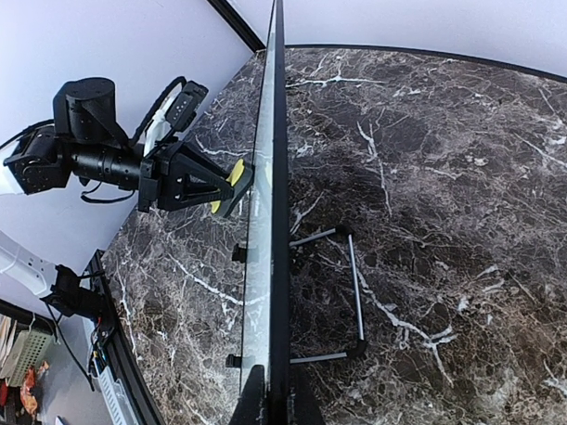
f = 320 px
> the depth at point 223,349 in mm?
390mm
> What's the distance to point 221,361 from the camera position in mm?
381mm
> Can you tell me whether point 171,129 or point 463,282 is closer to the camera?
point 463,282
